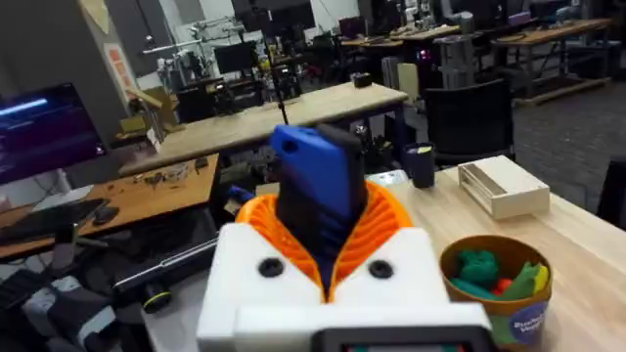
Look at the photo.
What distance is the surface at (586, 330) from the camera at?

about 48 cm

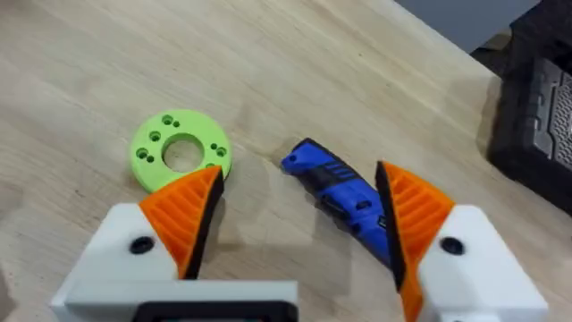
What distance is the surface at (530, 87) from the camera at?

about 43 cm

